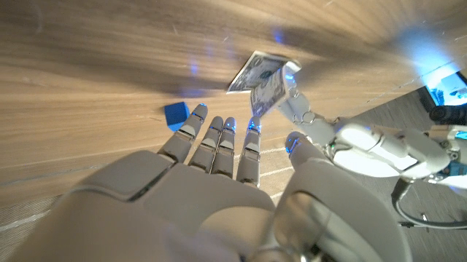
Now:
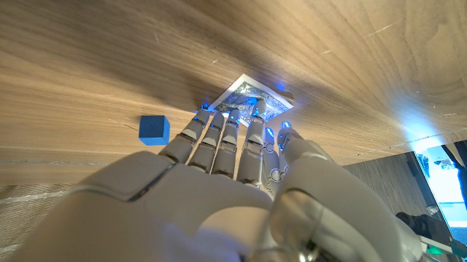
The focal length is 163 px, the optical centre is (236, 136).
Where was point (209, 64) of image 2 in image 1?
[221, 42]
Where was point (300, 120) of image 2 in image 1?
[308, 78]
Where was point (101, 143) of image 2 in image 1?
[130, 140]
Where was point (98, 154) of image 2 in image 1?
[128, 151]
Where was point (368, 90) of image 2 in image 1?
[373, 32]
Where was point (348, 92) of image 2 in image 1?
[353, 39]
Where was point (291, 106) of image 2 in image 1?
[299, 68]
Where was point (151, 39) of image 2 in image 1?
[169, 31]
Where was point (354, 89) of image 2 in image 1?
[358, 34]
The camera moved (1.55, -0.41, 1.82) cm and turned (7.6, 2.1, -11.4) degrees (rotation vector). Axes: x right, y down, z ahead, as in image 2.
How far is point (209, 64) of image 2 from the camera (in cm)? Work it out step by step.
Same point in image 1: (221, 42)
Lens distortion: small, but non-square pixels can throw off triangulation
Depth by eye: about 12.4 cm
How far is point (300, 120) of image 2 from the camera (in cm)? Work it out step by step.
Same point in image 1: (308, 78)
Lens distortion: small
Corrected for the turn = (308, 78) rotated by (-7.6, -2.1, 11.4) degrees = (306, 116)
Shift in x = 306 - 300 = 6 px, too small to triangulate
Depth by eye: about 22.2 cm
